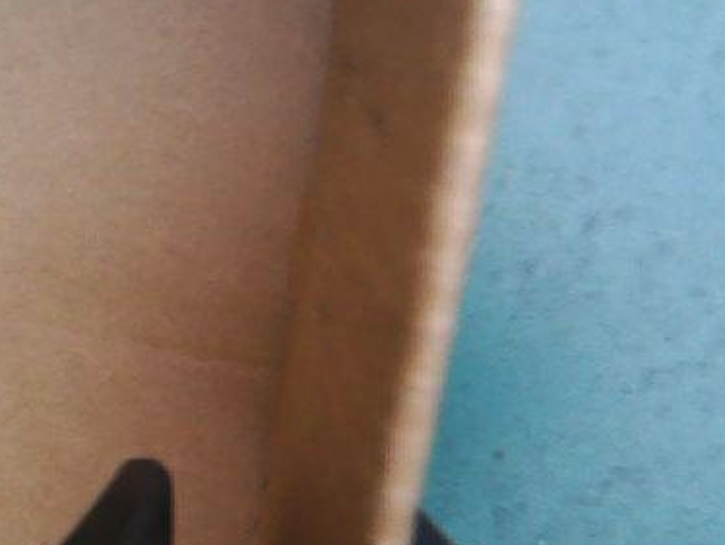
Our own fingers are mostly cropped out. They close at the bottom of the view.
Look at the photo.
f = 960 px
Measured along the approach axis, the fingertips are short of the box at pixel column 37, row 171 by 81 millimeters.
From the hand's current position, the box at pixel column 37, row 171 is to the left.
